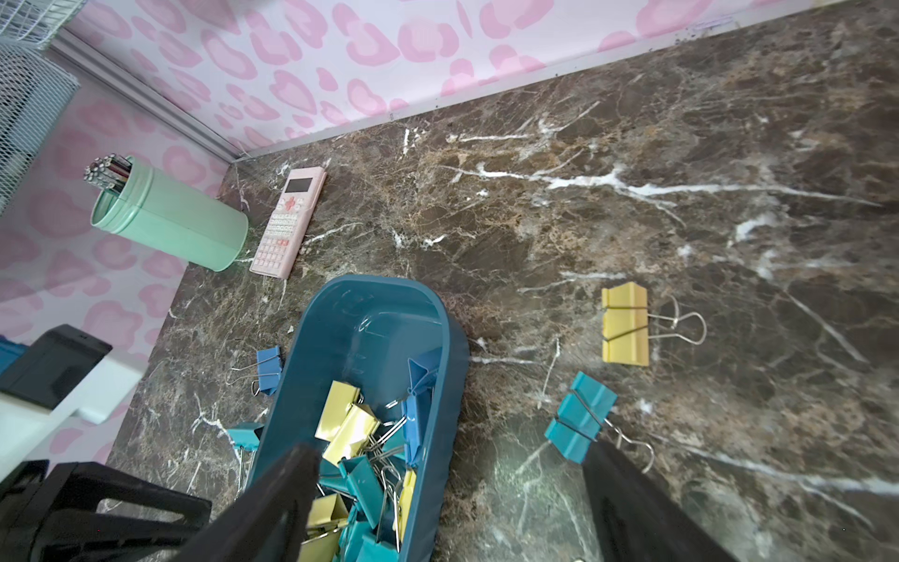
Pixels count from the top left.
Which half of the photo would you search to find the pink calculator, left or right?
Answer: Left.
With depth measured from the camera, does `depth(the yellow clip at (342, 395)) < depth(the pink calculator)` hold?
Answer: Yes.
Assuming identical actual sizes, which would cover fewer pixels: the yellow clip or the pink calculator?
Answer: The pink calculator.
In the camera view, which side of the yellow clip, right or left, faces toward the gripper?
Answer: Right.
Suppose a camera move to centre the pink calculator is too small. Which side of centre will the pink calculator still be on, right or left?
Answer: Left.
